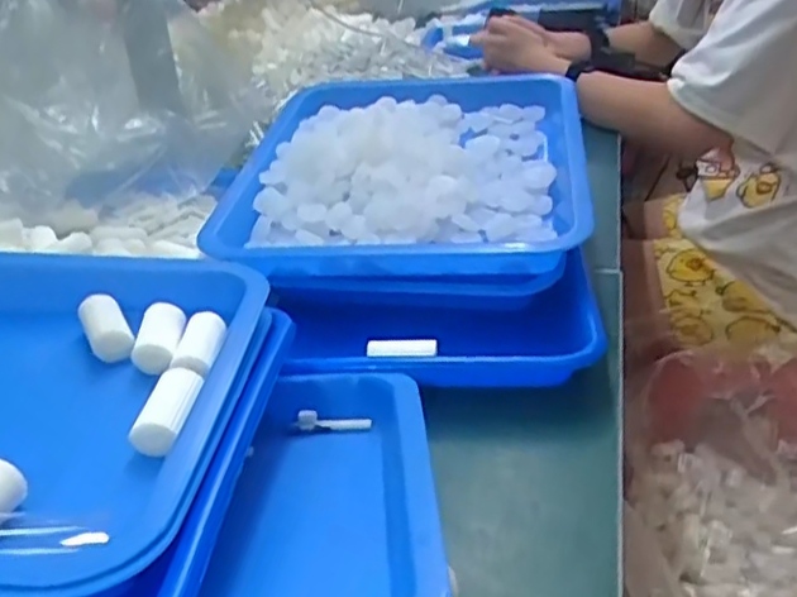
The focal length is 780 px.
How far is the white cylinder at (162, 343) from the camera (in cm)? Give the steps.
Opposite edges: (170, 303), (146, 374)
True span ≈ 3.7 cm
Span in pixels = √((170 - 146)² + (374 - 303)²) = 75 px
Distance = focal length · true span / span in pixels = 780 · 3.7 / 75 = 38.5 cm
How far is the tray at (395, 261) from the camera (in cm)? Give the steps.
Opposite edges: (197, 236), (593, 221)
True span ≈ 31.4 cm
Span in pixels = √((593 - 197)² + (236 - 221)²) = 396 px
Distance = focal length · true span / span in pixels = 780 · 31.4 / 396 = 61.8 cm
